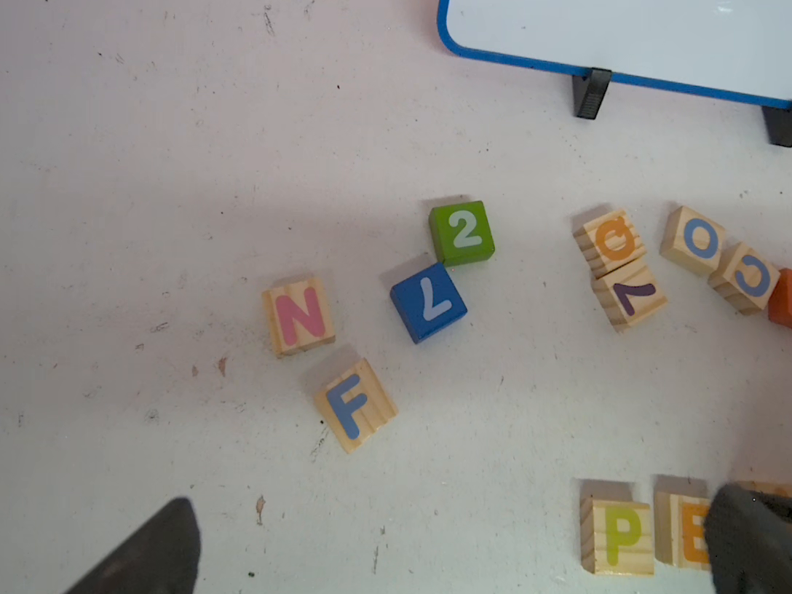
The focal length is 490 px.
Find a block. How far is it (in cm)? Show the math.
Position in the image: (428, 301)
Edge pixels: (401, 317), (455, 288)
Size in pixels = √((455 − 401)² + (317 − 288)²) = 61 px
Real size ≈ 3.1 cm
Distance from the camera = focal length × real size / size in pixels = 490 × 3.1 / 61 = 24.9 cm
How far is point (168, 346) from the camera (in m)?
0.232
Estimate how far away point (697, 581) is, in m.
0.242
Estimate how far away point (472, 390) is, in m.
0.252
